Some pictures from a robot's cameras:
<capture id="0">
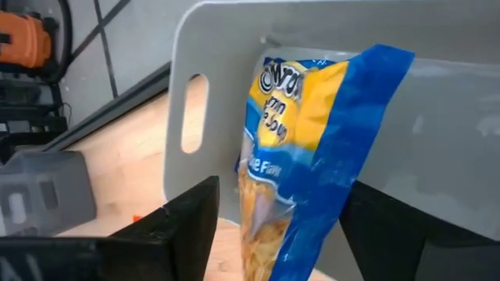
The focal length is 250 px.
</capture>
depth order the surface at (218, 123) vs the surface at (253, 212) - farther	The surface at (218, 123)
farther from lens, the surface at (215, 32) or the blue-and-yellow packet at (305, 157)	The surface at (215, 32)
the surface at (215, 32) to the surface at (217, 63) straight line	23 millimeters
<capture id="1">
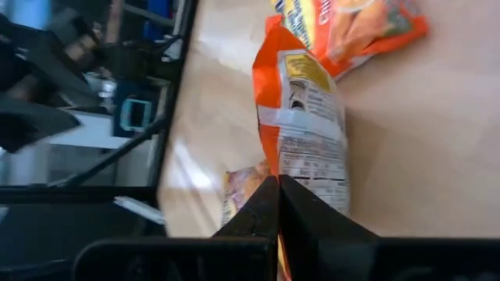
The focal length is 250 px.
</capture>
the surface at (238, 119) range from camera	371 millimeters
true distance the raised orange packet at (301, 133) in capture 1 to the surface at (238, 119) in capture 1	249 millimeters
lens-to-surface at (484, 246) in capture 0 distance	44 millimeters
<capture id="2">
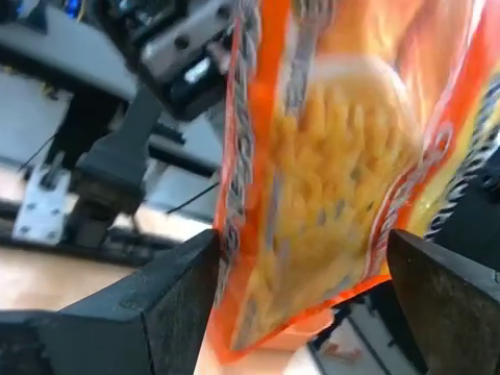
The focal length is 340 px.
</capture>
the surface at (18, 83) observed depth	2773 millimeters
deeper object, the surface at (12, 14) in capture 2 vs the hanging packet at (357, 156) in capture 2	The surface at (12, 14) in capture 2
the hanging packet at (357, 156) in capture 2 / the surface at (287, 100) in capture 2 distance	25 millimeters
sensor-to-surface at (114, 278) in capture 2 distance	475 millimeters
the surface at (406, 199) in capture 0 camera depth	157 millimeters
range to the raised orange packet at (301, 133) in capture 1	127 millimeters
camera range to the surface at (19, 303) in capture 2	375 millimeters
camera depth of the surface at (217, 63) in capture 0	172 millimeters
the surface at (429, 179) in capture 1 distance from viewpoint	155 millimeters
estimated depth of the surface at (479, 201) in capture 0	132 millimeters
